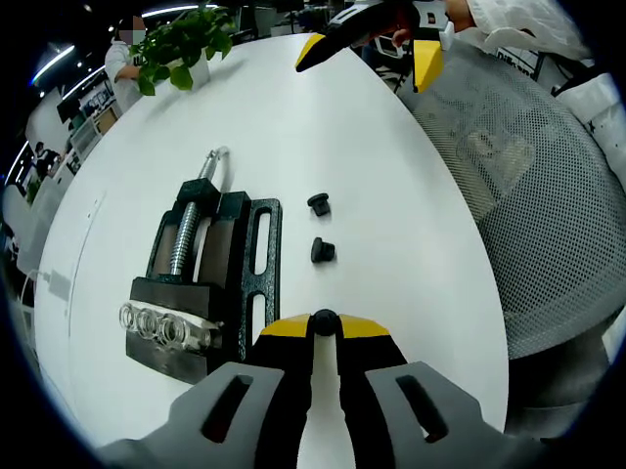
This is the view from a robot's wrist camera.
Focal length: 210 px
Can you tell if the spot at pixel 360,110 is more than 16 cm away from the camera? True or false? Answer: true
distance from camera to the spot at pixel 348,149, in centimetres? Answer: Seen from the camera, the spot at pixel 348,149 lies at a depth of 22.1 cm.
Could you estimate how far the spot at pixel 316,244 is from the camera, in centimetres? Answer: The distance from the camera to the spot at pixel 316,244 is 15.0 cm.
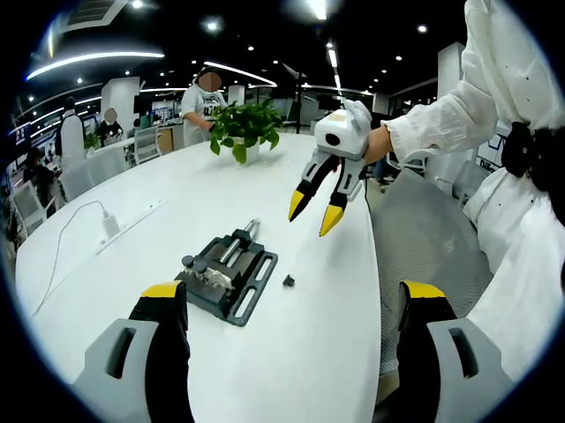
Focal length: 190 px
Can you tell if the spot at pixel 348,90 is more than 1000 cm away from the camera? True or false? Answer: false
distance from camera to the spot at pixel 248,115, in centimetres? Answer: Seen from the camera, the spot at pixel 248,115 lies at a depth of 69.6 cm.
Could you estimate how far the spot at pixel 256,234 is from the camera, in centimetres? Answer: The distance from the camera to the spot at pixel 256,234 is 38.6 cm.
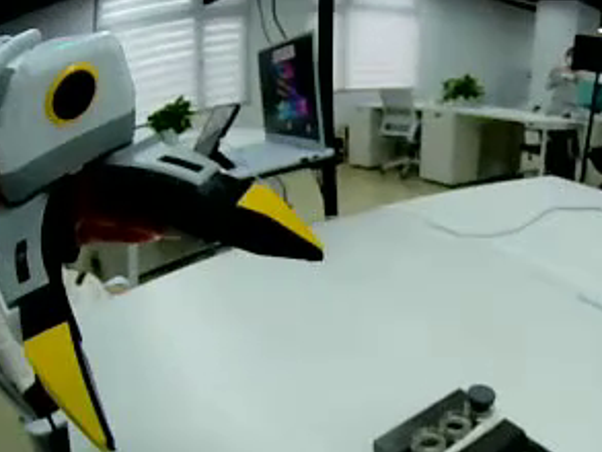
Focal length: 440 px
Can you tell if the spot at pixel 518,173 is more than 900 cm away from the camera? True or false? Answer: false
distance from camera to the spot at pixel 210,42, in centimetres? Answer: Seen from the camera, the spot at pixel 210,42 lies at a depth of 428.5 cm.
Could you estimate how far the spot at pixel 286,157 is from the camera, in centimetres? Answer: The distance from the camera to the spot at pixel 286,157 is 88.1 cm.
